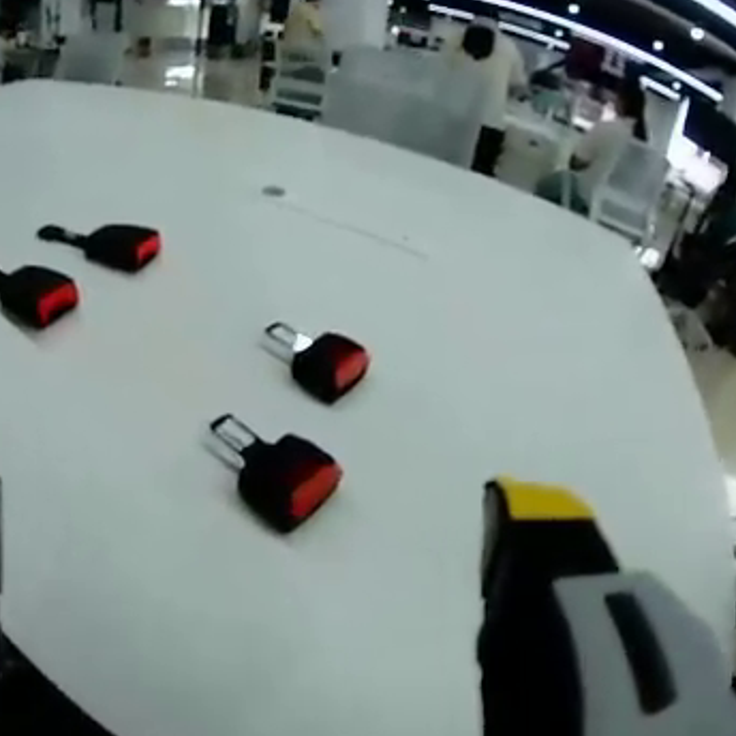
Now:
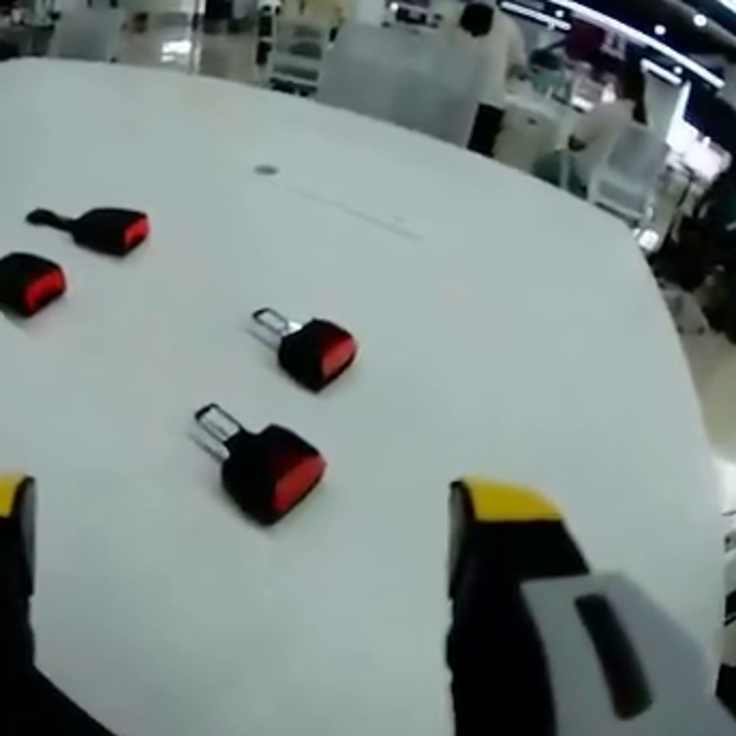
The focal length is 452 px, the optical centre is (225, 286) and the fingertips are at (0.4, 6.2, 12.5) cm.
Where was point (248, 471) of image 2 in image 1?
[264, 480]
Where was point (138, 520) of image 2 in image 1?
[153, 529]
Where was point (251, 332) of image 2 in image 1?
[263, 346]
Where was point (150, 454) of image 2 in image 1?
[165, 464]
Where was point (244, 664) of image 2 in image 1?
[263, 671]
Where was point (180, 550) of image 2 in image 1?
[197, 558]
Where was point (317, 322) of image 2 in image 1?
[330, 335]
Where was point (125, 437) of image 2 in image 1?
[139, 447]
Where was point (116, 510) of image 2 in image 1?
[130, 518]
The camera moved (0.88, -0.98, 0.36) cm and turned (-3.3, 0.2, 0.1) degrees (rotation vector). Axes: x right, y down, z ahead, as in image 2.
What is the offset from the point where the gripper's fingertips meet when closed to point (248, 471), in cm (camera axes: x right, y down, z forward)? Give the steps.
In image 1: (264, 480)
Lens distortion: small
Corrected for the turn = (264, 480) rotated by (3.3, -0.2, -0.1) degrees = (262, 450)
Parallax in y = 450 - 471 = -21 px
Pixels from centre = 450 - 286 = 164 px
Depth = (focal length × move down - pixels from centre × move ahead) / parallax = (452 × (-0.98) - 164 × 0.36) / (-21) = (-442.96 - 59.04) / (-21) = -502 / (-21) = 23.9 cm
Right of the camera ≈ 1.3 cm
Down from the camera ≈ 10.4 cm
From the fingertips = (right, down, depth) - fingertips = (1.3, 10.4, 23.9) - (0.4, 6.2, 12.5) = (0.9, 4.2, 11.4) cm
Would closing now pinch that exact spot? no
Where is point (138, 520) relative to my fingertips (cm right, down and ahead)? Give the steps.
In image 1: (153, 529)
Lens distortion: large, but it has little effect on this depth
Corrected for the turn = (153, 529) rotated by (3.3, -0.2, -0.1) degrees = (154, 497)
Parallax in y = 497 - 520 = -23 px
Pixels from centre = 497 - 286 = 211 px
Depth = (focal length × move down - pixels from centre × move ahead) / parallax = (452 × (-0.98) - 211 × 0.36) / (-23) = (-442.96 - 75.96) / (-23) = -518.92 / (-23) = 22.6 cm
Right of the camera ≈ -4.9 cm
Down from the camera ≈ 13.2 cm
From the fingertips = (right, down, depth) - fingertips = (-4.9, 13.2, 22.6) - (0.4, 6.2, 12.5) = (-5.3, 7.0, 10.1) cm
Would closing now pinch that exact spot? no
